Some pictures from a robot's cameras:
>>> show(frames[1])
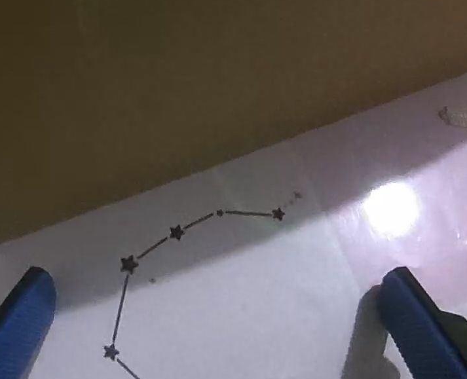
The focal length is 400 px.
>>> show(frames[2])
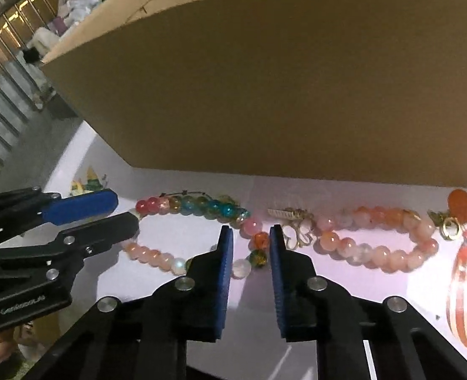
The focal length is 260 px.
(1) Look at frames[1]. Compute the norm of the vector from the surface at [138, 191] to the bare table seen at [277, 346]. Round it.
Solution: 0.06 m
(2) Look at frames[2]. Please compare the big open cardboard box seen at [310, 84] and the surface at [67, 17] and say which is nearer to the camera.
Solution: the big open cardboard box seen at [310, 84]
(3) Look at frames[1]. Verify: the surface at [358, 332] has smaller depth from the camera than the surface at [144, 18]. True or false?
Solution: false
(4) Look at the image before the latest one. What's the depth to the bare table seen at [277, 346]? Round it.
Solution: 0.11 m
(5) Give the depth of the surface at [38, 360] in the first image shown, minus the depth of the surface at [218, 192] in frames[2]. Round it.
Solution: -0.04 m
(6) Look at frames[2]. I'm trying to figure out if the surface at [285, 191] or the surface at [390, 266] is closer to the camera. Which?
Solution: the surface at [390, 266]
